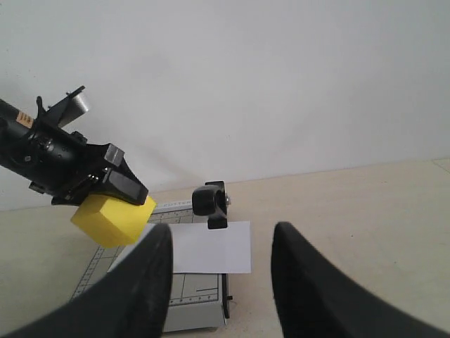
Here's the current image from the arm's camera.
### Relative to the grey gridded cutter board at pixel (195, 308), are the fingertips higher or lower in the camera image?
higher

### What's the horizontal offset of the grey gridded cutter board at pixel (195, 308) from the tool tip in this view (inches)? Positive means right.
-1

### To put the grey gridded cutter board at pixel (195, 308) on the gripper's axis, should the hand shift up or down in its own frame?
down

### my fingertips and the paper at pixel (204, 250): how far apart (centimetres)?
35

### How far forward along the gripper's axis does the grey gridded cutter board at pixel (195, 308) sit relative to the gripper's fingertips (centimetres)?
19

